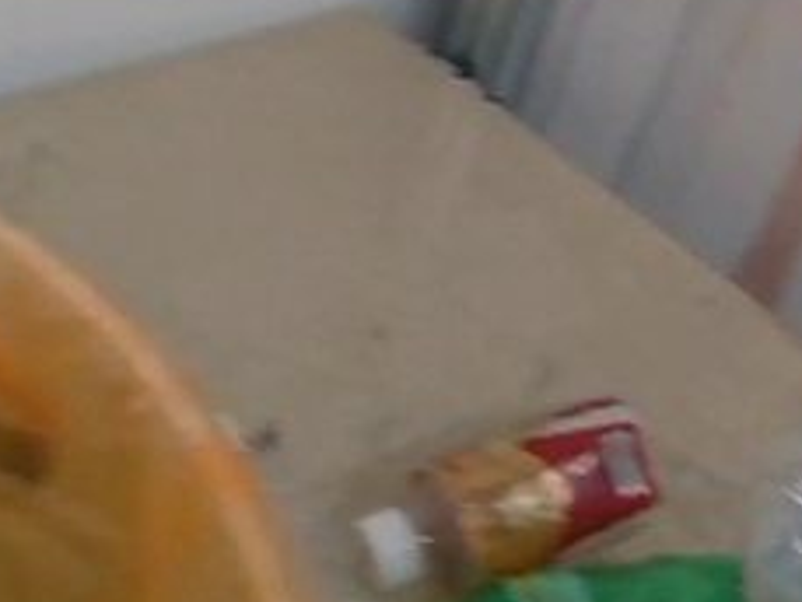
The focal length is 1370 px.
The red-labelled bottle, length end to end?
0.123 metres
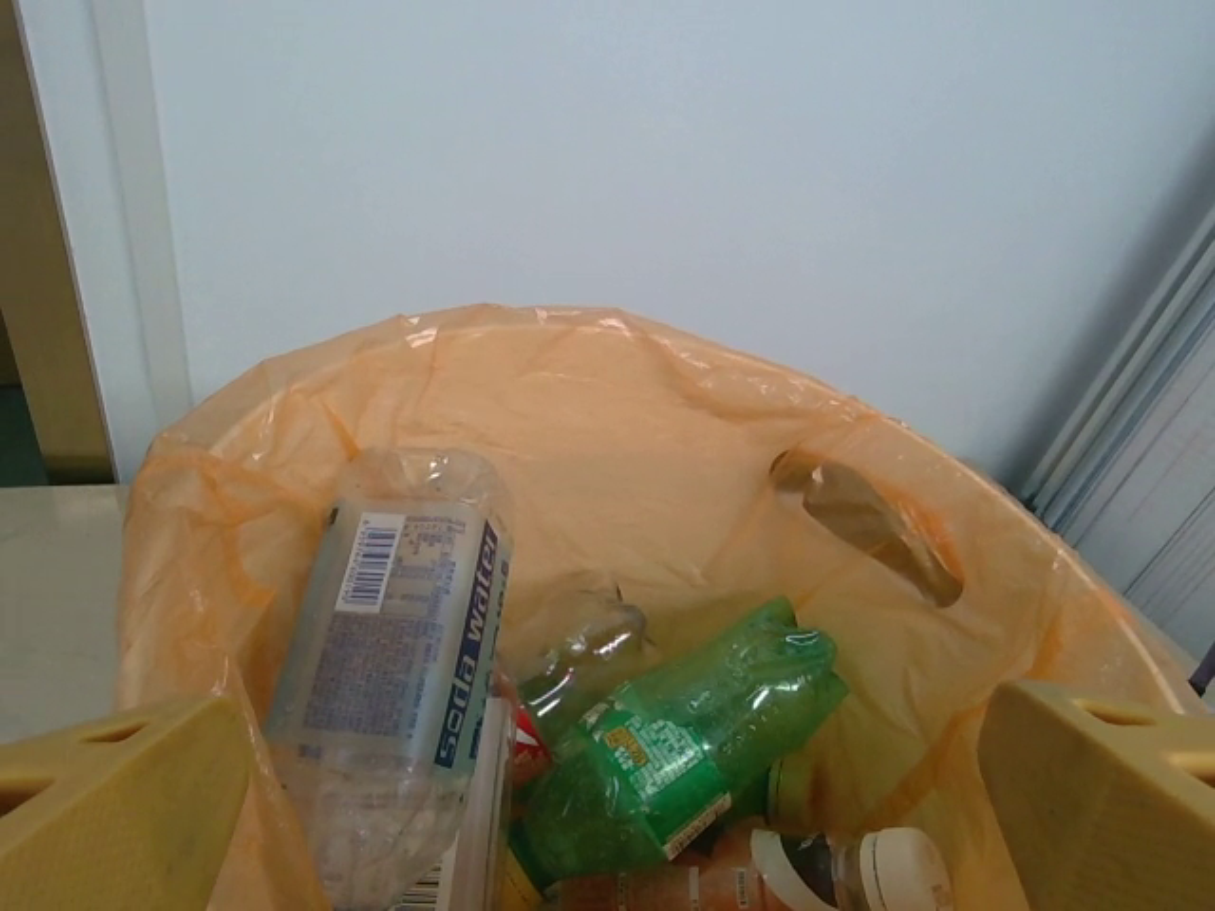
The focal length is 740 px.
The green bottle at (672, 748), length end to end?
0.144 metres
